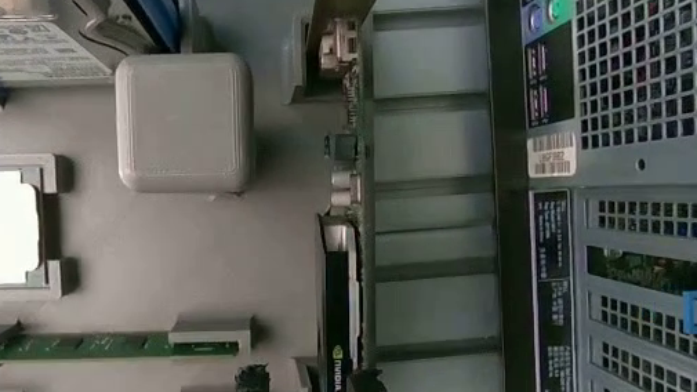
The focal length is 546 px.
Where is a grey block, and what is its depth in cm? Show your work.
Position in the image: (182, 120)
Opposite edges: (182, 54), (186, 192)
Span in pixels = √((186 - 182)² + (192 - 54)²) = 138 px
True span ≈ 2.9 cm
Distance = focal length · true span / span in pixels = 546 · 2.9 / 138 = 11.5 cm
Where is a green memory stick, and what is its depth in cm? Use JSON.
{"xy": [94, 345], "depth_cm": 24.1}
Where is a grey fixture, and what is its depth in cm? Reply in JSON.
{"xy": [182, 252], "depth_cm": 25.6}
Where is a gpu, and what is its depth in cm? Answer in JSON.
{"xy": [341, 307], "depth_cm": 18.4}
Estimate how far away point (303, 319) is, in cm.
25.9
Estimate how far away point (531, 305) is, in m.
0.250
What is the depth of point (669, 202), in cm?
18.8
